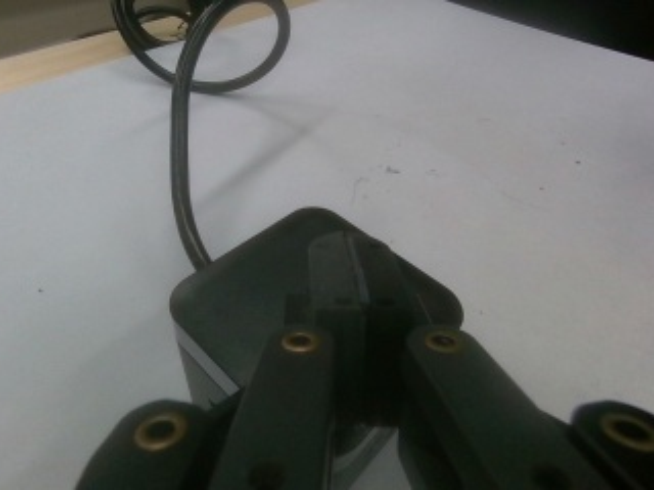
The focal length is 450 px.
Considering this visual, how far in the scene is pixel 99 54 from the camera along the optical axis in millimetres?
369

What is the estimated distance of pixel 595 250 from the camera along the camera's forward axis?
9.09 inches

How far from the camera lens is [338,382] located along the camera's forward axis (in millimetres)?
77

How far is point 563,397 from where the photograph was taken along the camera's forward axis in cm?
16.9

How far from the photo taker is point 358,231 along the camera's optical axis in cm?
12.0

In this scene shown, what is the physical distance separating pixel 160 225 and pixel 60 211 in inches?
1.95

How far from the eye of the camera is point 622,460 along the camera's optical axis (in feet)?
0.179

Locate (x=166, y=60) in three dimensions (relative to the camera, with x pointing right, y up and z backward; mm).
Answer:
(-121, 139, -327)

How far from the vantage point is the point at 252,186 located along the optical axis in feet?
0.768

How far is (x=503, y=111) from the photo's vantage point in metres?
0.325

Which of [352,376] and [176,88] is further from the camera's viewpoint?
[176,88]

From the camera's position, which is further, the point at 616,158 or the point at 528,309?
the point at 616,158

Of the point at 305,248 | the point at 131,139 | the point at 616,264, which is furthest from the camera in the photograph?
the point at 131,139

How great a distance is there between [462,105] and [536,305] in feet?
0.589

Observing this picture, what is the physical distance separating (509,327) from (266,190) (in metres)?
0.133

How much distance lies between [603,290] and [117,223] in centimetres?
22.9

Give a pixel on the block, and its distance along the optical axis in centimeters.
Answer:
[278,276], 11.6 centimeters

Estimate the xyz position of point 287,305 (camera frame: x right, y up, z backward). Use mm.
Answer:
(-9, -13, -94)
